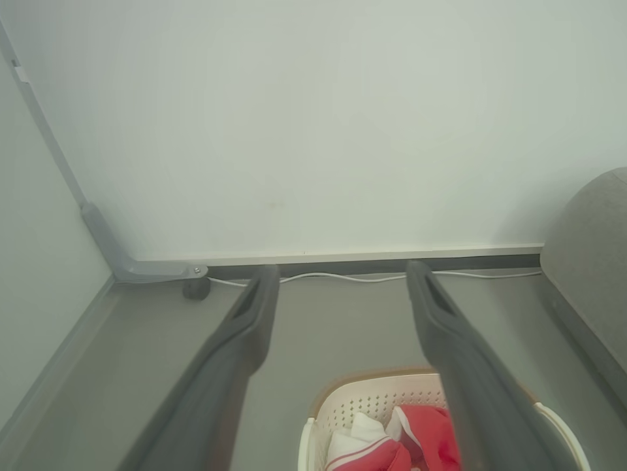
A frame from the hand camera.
Quick one: depth of the basket at <361, 399>?
A. 266 mm B. 445 mm
B.
Quick one: depth of pixel <466, 371>?
A. 63 mm B. 137 mm C. 29 mm
A.
Quick one: depth of pixel <260, 171>?
A. 689 mm B. 349 mm C. 490 mm
A.
Quick one: depth of pixel <77, 386>?
A. 1076 mm B. 639 mm
B.
Quick one: depth of pixel <475, 362>?
A. 99 mm B. 63 mm
B.
Quick one: depth of pixel <226, 169>?
A. 183 mm B. 94 mm C. 355 mm D. 691 mm
D.
depth of pixel <513, 163>
A. 650 mm B. 425 mm
A.
From this vantage point, how far off is pixel <594, 427>?
A. 1356 mm B. 943 mm C. 457 mm D. 656 mm
C.
